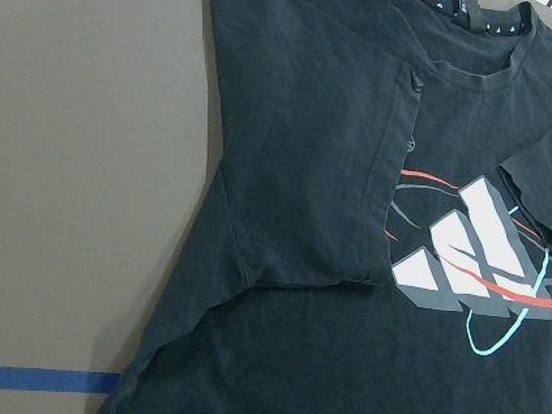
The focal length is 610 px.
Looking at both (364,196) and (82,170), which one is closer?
(82,170)

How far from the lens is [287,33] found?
43.3 centimetres

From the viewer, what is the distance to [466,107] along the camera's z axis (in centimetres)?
50.4

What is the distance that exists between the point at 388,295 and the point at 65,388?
207 millimetres

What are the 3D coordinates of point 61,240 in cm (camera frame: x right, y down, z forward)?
(-10.9, 1.7, 31.5)

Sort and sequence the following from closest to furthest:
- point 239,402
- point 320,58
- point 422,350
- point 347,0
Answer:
point 239,402 → point 422,350 → point 320,58 → point 347,0

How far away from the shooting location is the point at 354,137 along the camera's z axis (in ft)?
1.424

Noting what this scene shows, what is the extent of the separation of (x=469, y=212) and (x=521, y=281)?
70 millimetres

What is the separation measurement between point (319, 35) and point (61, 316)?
268 millimetres

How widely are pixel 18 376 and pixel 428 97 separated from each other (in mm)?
355

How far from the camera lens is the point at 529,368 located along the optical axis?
44.2 cm

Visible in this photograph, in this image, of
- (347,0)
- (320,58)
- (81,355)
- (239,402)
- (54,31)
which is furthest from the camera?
(347,0)

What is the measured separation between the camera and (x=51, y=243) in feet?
1.025

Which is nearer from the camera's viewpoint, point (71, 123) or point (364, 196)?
point (71, 123)

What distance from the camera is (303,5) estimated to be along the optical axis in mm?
449

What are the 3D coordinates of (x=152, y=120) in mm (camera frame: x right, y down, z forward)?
(-73, -51, 362)

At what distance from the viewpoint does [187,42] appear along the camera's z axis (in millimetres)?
392

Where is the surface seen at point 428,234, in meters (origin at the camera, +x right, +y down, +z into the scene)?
(0.111, 0.020, 0.437)

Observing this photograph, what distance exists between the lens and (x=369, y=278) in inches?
15.20

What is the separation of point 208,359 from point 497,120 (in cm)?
33.8

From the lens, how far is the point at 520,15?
583 mm

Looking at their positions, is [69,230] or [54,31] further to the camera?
[54,31]

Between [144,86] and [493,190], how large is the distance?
290mm
